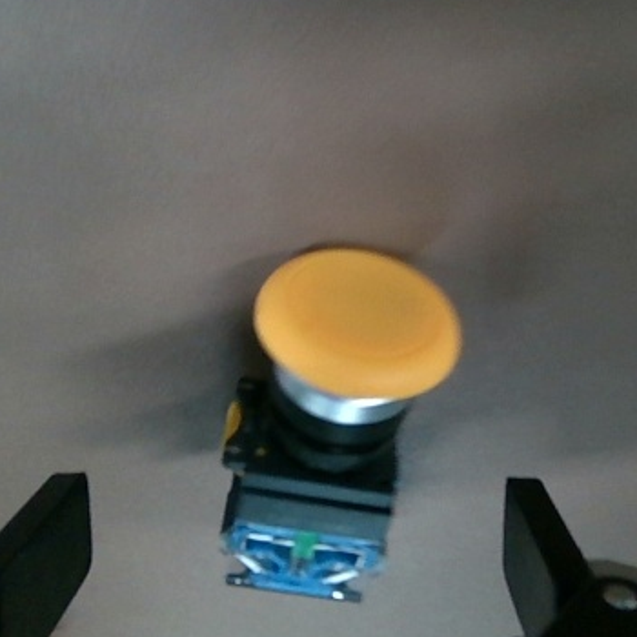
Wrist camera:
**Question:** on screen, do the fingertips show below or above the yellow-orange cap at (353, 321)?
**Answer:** below

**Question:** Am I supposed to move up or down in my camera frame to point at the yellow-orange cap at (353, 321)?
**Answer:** up

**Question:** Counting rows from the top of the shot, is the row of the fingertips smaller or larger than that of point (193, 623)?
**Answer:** smaller

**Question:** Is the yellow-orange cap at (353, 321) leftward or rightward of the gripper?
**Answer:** right

